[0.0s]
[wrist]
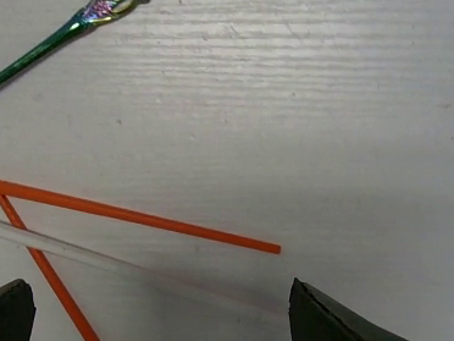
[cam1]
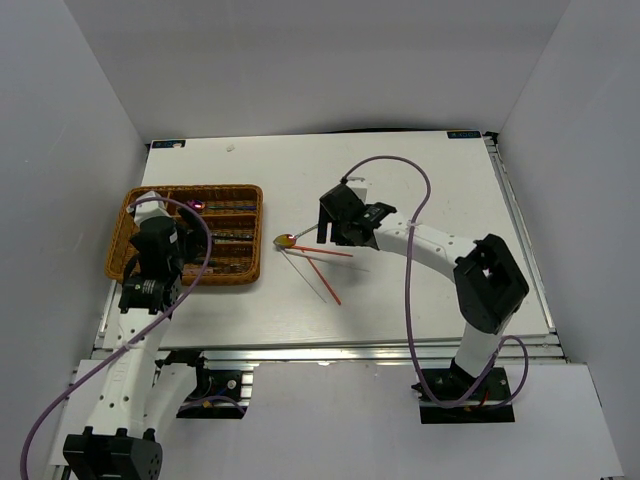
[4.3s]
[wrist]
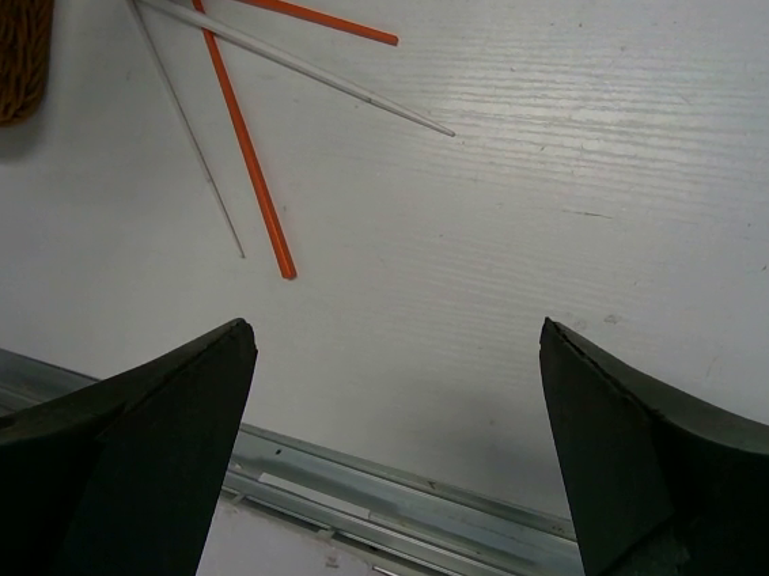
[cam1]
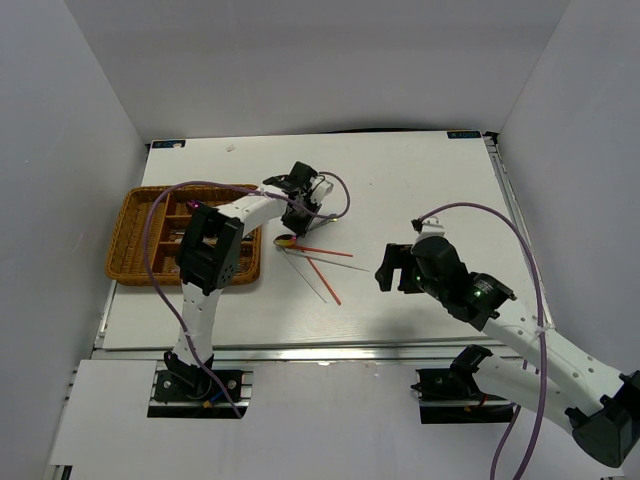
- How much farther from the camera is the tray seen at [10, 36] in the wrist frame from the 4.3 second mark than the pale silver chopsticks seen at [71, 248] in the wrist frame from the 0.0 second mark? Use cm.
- 9.6 cm
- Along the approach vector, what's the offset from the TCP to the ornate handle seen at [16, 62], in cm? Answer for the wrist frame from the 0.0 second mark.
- 12.0 cm
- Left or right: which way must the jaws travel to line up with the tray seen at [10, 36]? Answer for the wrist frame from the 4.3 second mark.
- left
